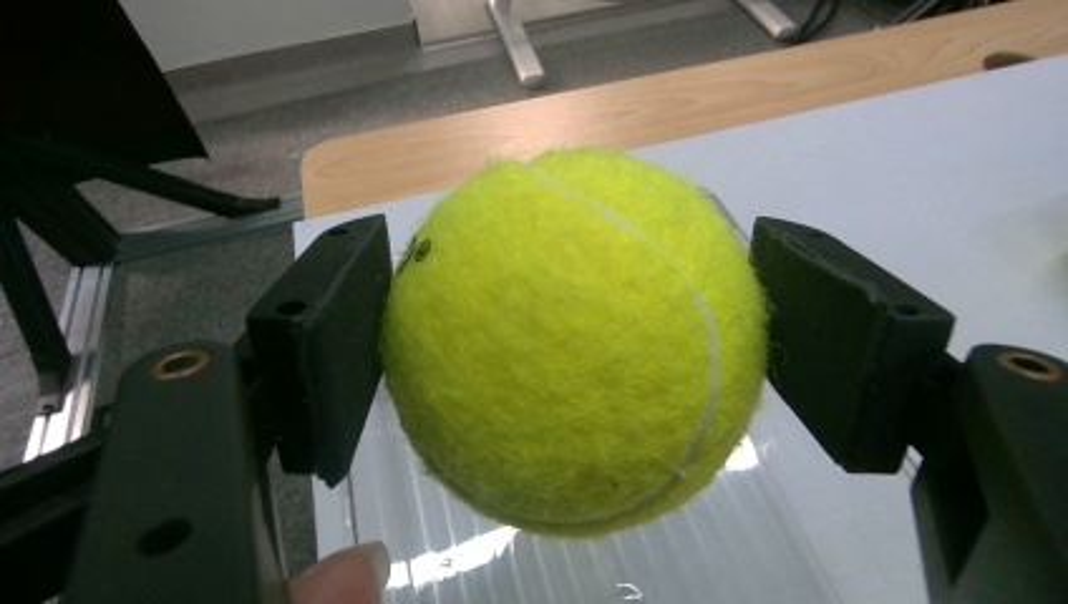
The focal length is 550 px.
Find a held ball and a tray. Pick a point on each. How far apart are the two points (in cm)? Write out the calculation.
Held ball: at (573, 341), depth ~ 8.1 cm
Tray: at (759, 557), depth ~ 20.8 cm
Gap across the image ~ 12.2 cm
Depth gap = 20.8 - 8.1 = 12.7 cm
Distance = sqrt(gap across the image**2 + depth gap**2) = sqrt(12.2**2 + 12.7**2) = 17.6 cm
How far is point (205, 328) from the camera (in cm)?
110.3
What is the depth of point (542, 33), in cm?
169.4
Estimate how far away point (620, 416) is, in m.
0.082
